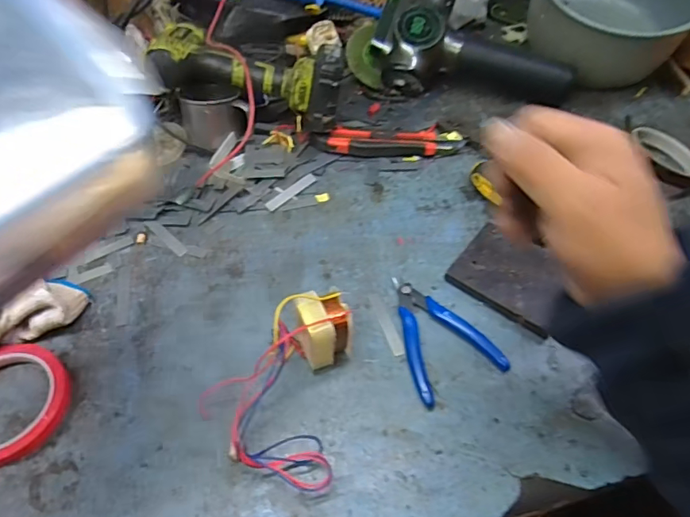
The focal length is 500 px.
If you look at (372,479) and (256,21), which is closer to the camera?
(372,479)

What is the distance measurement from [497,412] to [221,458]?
0.220 meters

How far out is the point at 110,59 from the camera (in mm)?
255

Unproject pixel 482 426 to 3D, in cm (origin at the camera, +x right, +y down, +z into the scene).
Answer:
(10.9, 13.3, 39.8)

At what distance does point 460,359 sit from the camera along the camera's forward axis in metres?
0.434

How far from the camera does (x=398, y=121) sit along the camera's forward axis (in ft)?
2.041

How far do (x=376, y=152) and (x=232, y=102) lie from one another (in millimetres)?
172

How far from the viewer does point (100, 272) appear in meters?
0.504

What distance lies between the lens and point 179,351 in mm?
449

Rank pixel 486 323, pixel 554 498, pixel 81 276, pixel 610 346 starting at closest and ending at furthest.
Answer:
pixel 610 346 → pixel 554 498 → pixel 486 323 → pixel 81 276

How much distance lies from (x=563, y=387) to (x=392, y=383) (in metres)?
0.141

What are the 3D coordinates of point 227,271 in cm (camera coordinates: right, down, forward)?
(-11.6, 1.3, 49.9)

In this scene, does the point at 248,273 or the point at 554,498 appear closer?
the point at 554,498

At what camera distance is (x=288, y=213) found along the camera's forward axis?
21.43 inches

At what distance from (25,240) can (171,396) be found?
23.1 centimetres

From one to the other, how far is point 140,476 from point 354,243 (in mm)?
277

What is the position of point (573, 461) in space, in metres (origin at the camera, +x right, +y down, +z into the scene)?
(0.173, 0.154, 0.379)

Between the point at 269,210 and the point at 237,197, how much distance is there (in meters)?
0.039

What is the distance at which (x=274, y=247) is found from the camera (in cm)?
51.5

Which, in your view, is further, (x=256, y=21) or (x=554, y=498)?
(x=256, y=21)

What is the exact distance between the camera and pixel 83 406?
1.380ft

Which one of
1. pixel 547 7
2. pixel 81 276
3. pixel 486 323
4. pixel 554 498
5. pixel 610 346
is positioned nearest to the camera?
pixel 610 346

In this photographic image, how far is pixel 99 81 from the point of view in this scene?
244 mm
